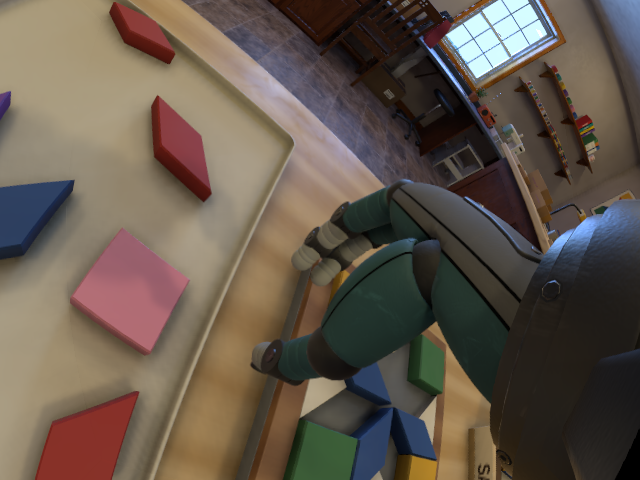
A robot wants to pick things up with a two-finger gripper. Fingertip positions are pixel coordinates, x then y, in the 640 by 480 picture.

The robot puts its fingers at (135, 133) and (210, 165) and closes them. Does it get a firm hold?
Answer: Yes

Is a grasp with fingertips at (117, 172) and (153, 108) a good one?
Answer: No

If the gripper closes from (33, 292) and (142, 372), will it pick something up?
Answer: No

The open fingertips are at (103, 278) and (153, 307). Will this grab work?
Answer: No

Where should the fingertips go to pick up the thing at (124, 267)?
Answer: [[78, 254], [179, 329]]

